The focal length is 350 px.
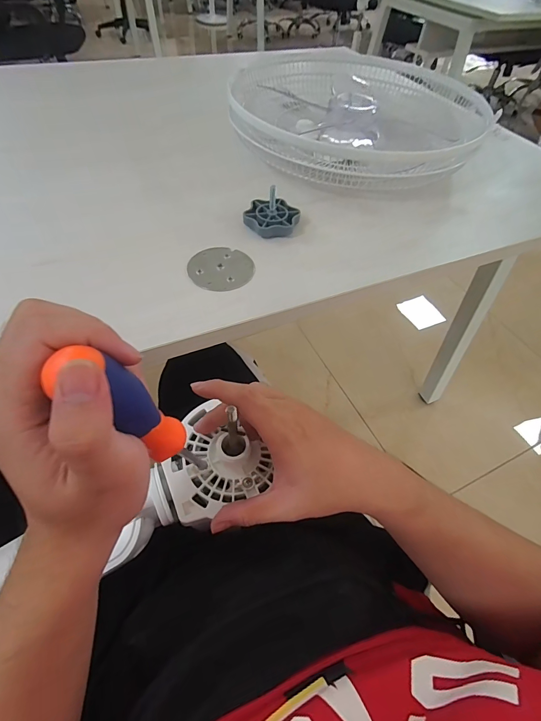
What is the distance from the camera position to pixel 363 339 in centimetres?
147.5

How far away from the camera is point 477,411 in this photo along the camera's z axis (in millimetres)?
1246

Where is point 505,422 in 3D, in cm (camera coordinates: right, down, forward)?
(85.9, 22.8, 128.4)

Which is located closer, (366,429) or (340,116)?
(340,116)

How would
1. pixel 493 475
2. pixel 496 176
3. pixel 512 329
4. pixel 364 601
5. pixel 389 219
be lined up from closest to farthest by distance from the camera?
pixel 364 601 → pixel 389 219 → pixel 496 176 → pixel 493 475 → pixel 512 329

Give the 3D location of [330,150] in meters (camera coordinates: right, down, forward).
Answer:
(0.086, -0.299, 0.501)

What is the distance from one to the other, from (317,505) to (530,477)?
4.026 feet

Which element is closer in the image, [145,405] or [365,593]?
[145,405]

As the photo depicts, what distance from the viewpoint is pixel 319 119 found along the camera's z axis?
2.123 feet

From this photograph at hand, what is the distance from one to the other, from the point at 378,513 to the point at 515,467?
3.834 ft

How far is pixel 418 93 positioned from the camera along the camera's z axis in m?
0.738

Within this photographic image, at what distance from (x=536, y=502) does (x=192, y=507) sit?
125.9cm

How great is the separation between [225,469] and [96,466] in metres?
0.181

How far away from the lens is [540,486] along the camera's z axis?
3.721ft

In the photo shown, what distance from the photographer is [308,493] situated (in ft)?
0.892

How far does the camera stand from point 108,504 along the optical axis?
0.165 m

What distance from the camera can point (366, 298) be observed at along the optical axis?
4.954ft

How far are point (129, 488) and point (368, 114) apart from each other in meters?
0.725

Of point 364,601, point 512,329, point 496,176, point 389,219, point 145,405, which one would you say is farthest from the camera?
point 512,329

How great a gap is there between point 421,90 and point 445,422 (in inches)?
37.47

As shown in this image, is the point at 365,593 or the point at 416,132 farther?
the point at 416,132

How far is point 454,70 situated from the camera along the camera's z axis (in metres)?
2.062

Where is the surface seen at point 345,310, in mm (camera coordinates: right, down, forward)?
(317, -209, 1486)
